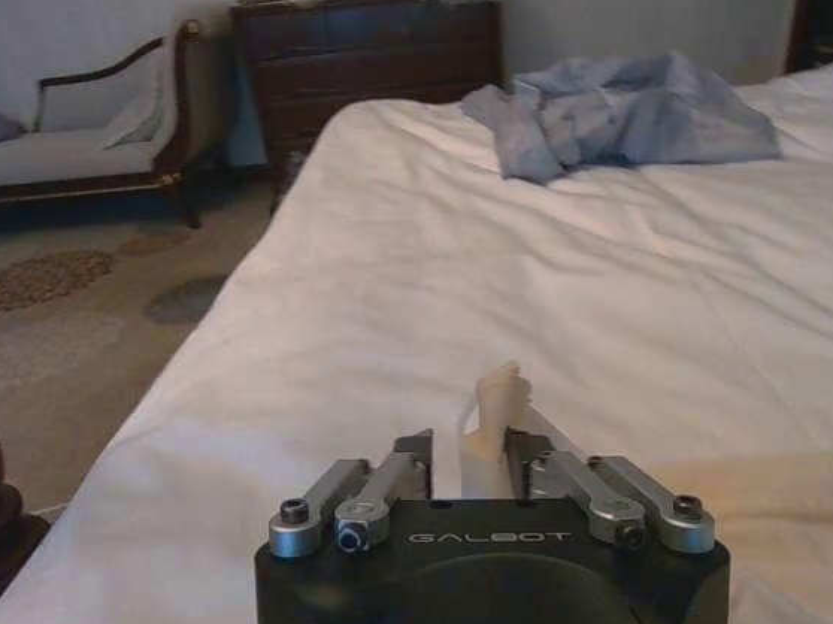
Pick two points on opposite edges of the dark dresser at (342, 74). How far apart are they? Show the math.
True size ≈ 114.4 cm
Endpoints: (253, 98), (499, 33)
Apparent size = √((499 - 253)² + (98 - 33)²) = 254 px
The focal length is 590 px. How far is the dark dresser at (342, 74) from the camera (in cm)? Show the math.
Distance = focal length × true size / apparent size = 590 × 114.4 / 254 = 265.7 cm
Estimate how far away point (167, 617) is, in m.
0.256
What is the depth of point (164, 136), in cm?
252.4
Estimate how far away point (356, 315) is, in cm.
47.7
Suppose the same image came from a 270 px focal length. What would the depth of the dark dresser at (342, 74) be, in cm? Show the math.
Distance = focal length × true size / apparent size = 270 × 114.4 / 254 = 121.6 cm
